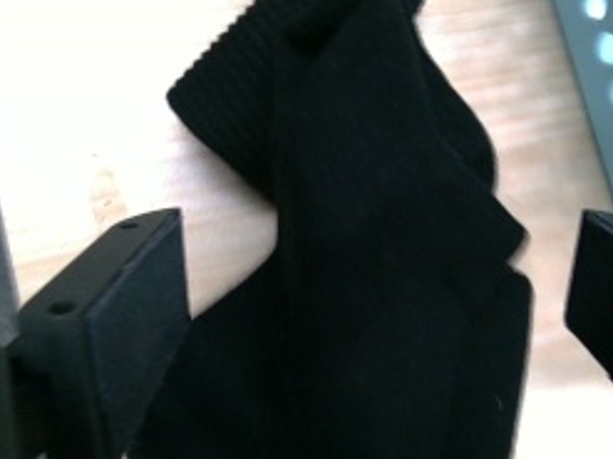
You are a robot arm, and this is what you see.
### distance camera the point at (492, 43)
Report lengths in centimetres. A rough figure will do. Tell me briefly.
18 cm or so.

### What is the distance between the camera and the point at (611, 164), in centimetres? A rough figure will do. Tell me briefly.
Around 17 cm.

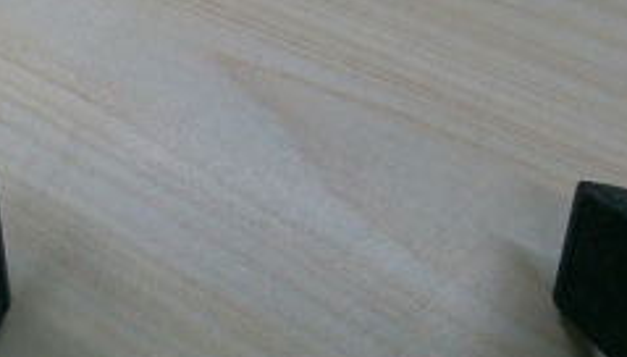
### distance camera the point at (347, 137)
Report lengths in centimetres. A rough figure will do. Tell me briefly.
11 cm or so.

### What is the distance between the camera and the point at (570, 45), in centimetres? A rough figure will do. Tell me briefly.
Around 13 cm.

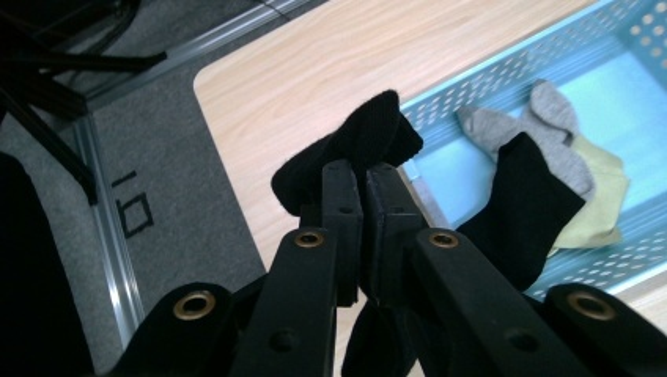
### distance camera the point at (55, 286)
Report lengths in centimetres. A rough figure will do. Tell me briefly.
105 cm or so.

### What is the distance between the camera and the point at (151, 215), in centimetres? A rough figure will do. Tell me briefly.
Around 112 cm.

